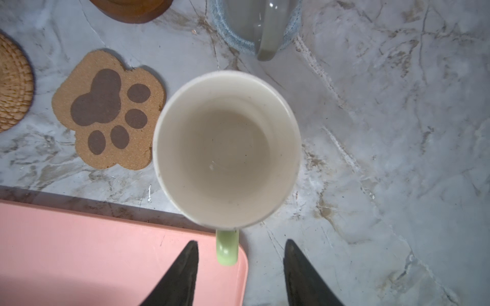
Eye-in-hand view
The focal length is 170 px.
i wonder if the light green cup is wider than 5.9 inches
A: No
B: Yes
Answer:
A
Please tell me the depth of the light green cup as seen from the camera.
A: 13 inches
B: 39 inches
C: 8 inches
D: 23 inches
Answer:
C
